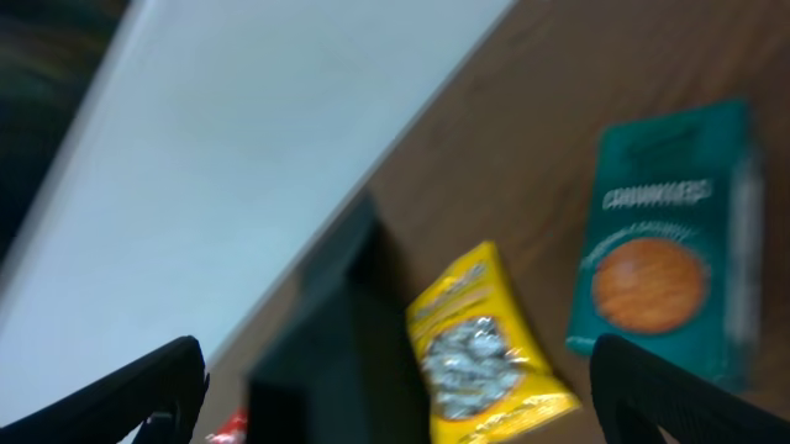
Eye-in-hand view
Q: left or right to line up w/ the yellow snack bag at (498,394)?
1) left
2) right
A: 2
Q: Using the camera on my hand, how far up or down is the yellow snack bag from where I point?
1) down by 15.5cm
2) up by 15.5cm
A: 1
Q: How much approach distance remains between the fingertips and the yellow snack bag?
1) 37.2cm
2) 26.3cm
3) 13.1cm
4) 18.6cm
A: 3
